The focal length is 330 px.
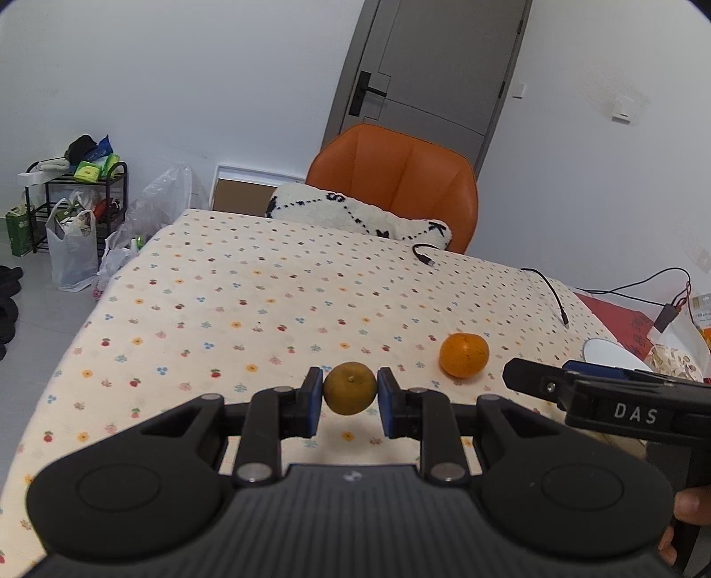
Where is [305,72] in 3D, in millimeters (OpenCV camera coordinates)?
(-219, -1060, 1292)

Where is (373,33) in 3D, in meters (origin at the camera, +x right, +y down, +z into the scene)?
(0.106, -1.259, 1.208)

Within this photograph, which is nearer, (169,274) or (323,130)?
(169,274)

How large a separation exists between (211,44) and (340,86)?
2.212 ft

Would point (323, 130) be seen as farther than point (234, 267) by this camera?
Yes

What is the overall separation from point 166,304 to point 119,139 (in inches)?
65.24

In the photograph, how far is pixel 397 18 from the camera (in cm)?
116.8

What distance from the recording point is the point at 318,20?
114.2 centimetres

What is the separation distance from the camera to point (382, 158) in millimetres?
879

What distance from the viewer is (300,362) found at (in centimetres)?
23.8

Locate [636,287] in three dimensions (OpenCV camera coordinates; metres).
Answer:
(0.917, -0.029, 0.770)

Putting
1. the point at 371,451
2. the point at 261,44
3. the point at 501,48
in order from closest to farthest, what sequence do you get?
the point at 371,451 < the point at 261,44 < the point at 501,48

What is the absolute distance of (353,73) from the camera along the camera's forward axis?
4.329 feet

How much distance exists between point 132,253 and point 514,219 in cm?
169.4

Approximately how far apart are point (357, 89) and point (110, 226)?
1393 millimetres

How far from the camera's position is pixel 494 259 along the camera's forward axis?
1518 millimetres

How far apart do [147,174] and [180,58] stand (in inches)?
24.55

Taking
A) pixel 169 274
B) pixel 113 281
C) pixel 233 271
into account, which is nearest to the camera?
pixel 113 281

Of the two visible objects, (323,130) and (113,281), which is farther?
(323,130)

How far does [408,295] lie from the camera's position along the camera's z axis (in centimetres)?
36.9

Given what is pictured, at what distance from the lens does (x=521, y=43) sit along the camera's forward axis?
4.128ft

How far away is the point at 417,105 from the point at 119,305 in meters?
1.66

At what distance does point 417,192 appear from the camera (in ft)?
2.92
